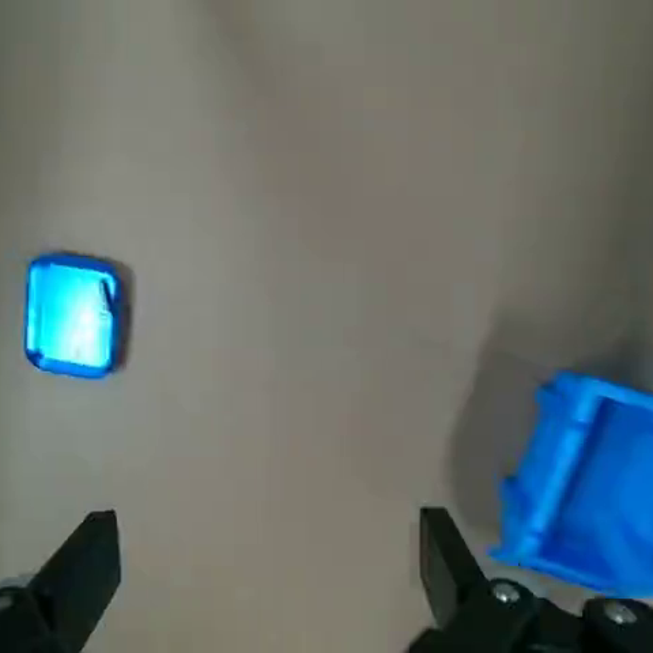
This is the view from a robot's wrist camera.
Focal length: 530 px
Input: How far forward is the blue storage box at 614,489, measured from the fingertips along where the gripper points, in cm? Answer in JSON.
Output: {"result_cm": 28.0}
